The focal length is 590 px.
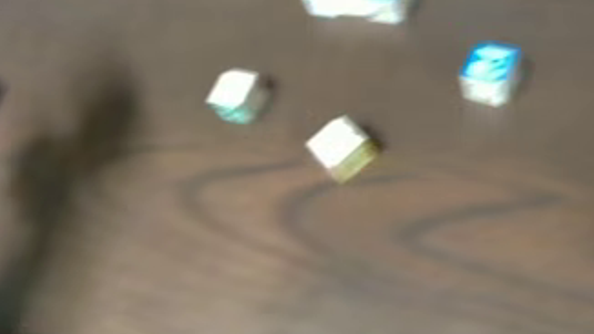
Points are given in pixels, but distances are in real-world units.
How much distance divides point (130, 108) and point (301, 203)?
0.22 metres

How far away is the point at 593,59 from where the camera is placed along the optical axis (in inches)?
16.51

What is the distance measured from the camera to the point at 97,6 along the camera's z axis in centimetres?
67.1

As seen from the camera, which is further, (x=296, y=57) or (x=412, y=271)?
(x=296, y=57)

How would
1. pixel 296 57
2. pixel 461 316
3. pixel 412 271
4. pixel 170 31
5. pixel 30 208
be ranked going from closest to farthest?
pixel 461 316 → pixel 412 271 → pixel 296 57 → pixel 30 208 → pixel 170 31

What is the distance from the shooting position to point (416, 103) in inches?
18.11

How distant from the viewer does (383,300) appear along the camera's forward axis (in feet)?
1.30

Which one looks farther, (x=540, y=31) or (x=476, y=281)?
(x=540, y=31)

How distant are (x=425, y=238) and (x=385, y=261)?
0.03 metres

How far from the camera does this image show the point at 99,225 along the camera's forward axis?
52.3 centimetres

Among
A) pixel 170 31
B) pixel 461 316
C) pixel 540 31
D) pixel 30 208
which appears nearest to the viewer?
pixel 461 316

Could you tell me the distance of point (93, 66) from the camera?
625 mm

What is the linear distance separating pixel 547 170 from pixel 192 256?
0.27 metres

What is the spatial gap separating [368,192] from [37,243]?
0.30m

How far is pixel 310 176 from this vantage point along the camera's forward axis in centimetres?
46.5

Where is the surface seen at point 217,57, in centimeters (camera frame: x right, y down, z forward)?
(-7.2, -10.2, 56.5)

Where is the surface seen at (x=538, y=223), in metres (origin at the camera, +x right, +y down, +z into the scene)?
(0.161, 0.038, 0.380)

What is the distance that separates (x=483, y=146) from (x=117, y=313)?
0.31 metres

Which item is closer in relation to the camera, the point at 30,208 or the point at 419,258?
the point at 419,258

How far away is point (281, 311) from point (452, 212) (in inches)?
5.50

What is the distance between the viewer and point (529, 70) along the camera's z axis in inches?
17.15

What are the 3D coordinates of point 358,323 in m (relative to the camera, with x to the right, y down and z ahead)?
(0.042, 0.106, 0.397)

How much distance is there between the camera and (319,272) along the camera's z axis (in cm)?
42.5
